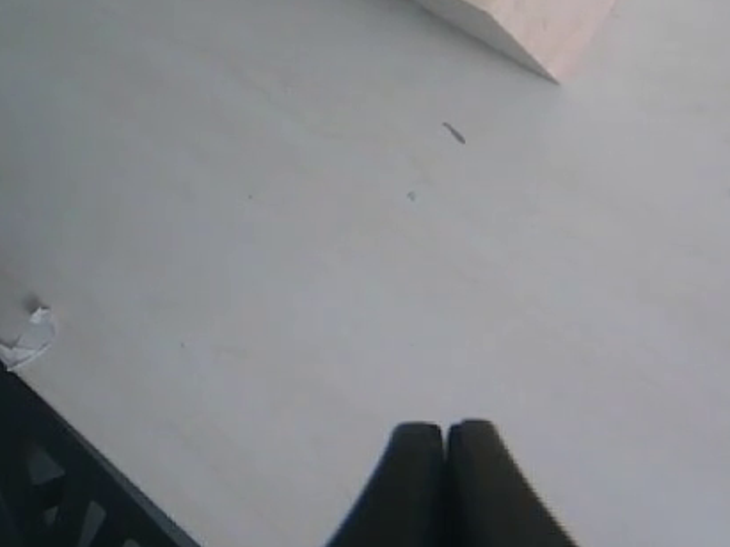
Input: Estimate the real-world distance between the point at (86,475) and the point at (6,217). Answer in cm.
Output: Roughly 15.8 cm.
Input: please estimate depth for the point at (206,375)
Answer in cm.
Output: Roughly 42.0 cm.
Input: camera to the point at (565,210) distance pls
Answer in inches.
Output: Roughly 13.3 in.
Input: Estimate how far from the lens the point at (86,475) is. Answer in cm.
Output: Roughly 54.0 cm.
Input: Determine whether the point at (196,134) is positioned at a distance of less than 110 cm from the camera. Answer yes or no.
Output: Yes.
